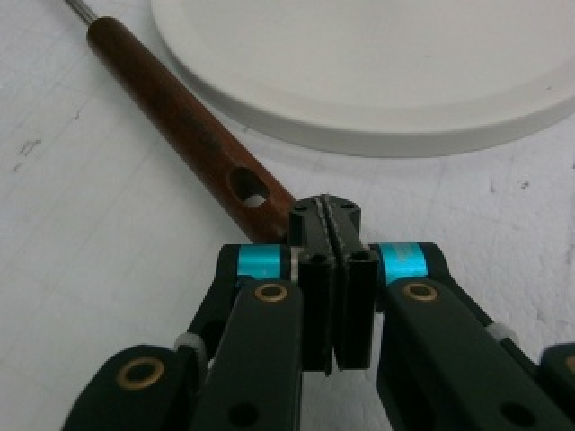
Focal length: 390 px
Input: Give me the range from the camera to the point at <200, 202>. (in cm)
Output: 12.9 centimeters from the camera.
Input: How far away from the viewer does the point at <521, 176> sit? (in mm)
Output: Its depth is about 124 millimeters.
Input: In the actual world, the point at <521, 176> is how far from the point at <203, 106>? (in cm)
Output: I get 10.7 centimeters.
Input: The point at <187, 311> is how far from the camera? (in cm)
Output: Roughly 11.2 centimeters from the viewpoint.
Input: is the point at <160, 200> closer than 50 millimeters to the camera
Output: nope
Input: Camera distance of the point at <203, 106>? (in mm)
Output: I'd say 137 millimeters.
